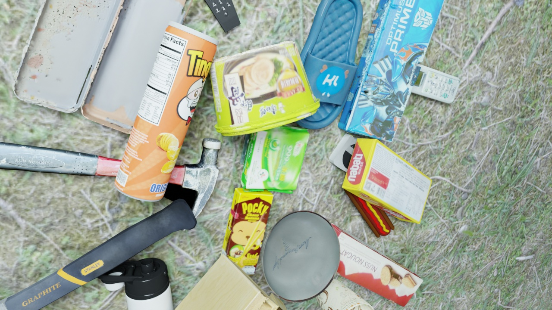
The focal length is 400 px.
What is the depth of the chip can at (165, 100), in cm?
48.5
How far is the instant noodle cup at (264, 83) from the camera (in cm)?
52.7
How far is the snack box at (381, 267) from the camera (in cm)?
78.4
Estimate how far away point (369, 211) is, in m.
0.716
